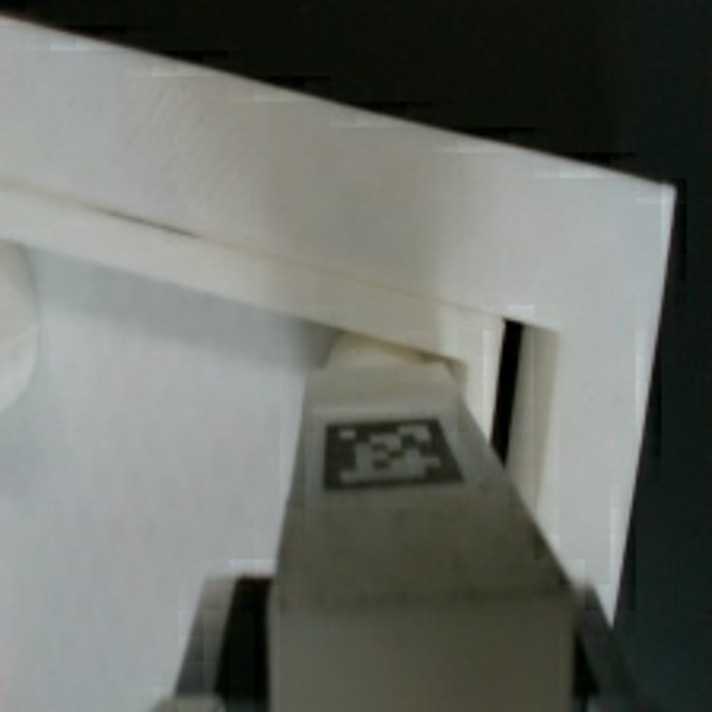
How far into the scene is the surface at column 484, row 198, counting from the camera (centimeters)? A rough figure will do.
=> Somewhere near 11 cm.
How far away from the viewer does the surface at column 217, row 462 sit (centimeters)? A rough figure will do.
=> Maybe 15 cm.
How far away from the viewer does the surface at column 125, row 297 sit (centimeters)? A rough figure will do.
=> 14 cm.
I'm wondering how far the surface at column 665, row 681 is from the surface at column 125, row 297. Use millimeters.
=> They're about 167 mm apart.
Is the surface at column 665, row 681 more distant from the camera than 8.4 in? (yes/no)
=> no
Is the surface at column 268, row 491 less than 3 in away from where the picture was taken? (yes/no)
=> no
